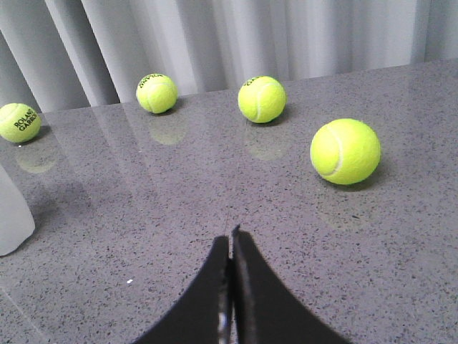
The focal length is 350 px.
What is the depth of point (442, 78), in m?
0.528
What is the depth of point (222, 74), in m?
0.682
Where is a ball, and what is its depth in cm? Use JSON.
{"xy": [346, 150], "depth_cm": 33.3}
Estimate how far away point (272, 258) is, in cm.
30.5
